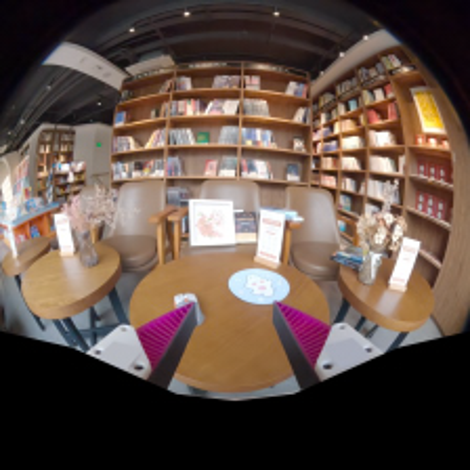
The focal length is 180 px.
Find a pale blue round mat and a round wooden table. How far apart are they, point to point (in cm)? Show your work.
Pale blue round mat: pixel (259, 286), depth ≈ 57.1 cm
Round wooden table: pixel (221, 315), depth ≈ 43.9 cm
Difference in the image plane ≈ 12.0 cm
Depth difference = 57.1 - 43.9 = 13.2 cm
Distance = √(difference in the image plane² + depth difference²) = √(12.0² + 13.2²) = 17.8 cm
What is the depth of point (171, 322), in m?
0.114
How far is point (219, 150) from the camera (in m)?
2.128
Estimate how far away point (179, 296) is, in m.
0.459
